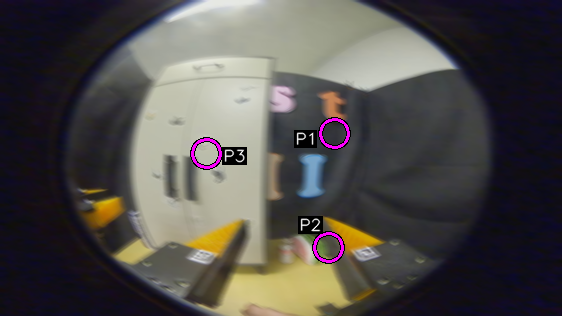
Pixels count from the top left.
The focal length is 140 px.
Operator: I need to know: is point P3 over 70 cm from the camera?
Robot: no
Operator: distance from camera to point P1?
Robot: 90.7 cm
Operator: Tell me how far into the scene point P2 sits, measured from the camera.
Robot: 10.7 cm
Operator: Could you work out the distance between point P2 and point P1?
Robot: 91.5 cm
